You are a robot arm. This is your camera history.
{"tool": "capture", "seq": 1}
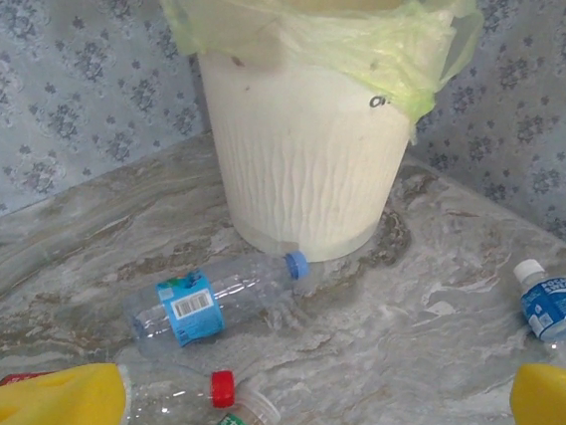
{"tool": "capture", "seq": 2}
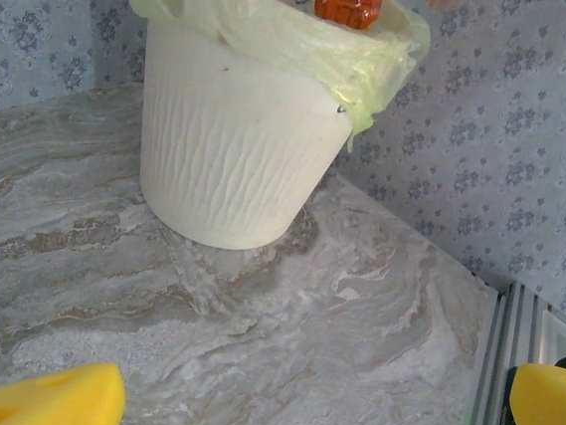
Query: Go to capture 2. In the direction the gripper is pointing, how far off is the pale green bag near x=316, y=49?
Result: 26.3 centimetres.
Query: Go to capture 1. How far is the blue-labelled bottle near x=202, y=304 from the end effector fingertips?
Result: 31.0 centimetres.
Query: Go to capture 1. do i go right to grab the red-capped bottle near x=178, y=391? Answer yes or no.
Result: No.
